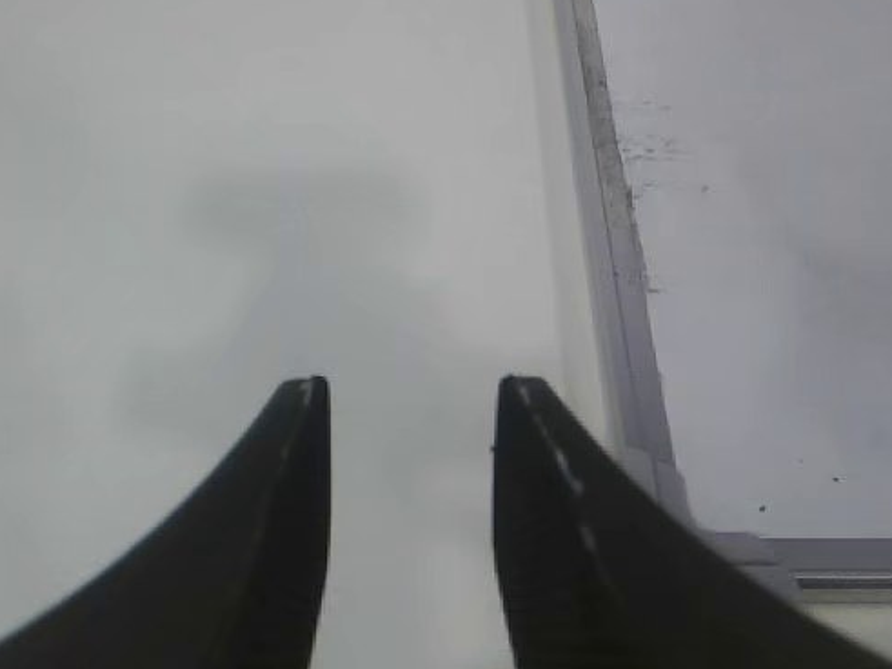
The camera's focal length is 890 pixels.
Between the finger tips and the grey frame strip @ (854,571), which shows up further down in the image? the grey frame strip @ (854,571)
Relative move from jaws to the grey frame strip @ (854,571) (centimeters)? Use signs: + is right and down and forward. (14.2, 13.4, 12.7)
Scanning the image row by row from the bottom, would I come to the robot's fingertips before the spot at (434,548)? no
